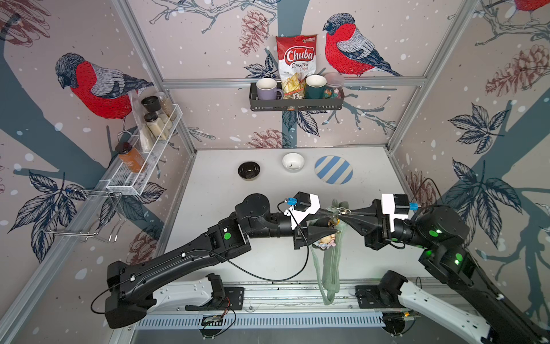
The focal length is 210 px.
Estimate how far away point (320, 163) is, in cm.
115.7
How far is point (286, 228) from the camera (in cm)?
47.2
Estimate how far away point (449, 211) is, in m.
0.414
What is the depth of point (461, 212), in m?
0.799
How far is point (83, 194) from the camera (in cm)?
59.5
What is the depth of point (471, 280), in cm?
42.1
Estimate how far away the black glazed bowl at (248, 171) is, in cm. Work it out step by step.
Edge pixels: (237, 171), (260, 171)
True size ≈ 11.5 cm
Apparent size = 260 − 237 = 23 px
Distance = focal length × true size / apparent size = 210 × 11.5 / 23 = 105.0 cm
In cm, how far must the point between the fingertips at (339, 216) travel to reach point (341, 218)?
0.6
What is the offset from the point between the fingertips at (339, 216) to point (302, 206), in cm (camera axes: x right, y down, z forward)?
-9.6, -3.7, -7.4
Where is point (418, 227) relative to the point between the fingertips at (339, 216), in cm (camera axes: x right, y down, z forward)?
15.2, 1.3, -4.9
